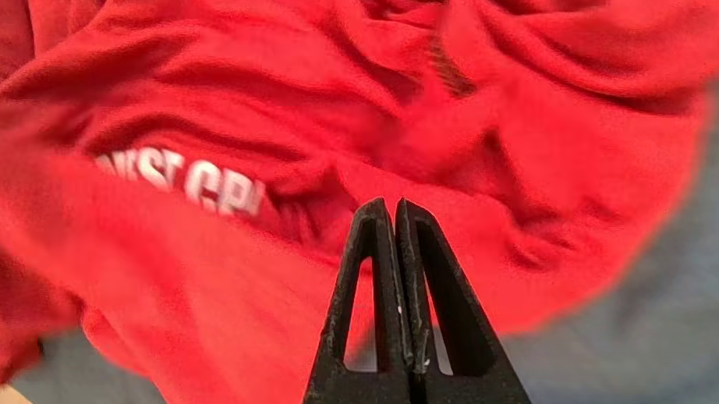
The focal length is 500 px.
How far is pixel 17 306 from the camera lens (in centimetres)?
22.1

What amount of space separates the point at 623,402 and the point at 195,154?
183 millimetres

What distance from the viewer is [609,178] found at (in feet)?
0.489

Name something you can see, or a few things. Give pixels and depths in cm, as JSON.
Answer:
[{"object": "white lettering", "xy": [205, 177], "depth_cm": 18.0}]

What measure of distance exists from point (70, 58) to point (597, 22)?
184 millimetres

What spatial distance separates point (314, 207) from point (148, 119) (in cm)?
7.3

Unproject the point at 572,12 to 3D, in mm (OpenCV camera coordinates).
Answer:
(60, -54, 144)

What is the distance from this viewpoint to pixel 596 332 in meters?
0.185

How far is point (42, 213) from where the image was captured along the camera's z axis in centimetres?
18.9

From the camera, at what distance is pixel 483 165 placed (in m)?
0.164

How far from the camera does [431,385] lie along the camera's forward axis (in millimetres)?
79

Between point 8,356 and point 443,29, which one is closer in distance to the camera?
point 443,29

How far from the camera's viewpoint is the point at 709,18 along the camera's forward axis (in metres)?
0.135

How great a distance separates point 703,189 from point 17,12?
27.7 cm

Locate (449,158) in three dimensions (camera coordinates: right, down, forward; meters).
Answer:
(0.029, -0.014, 0.163)

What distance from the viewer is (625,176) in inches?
5.80
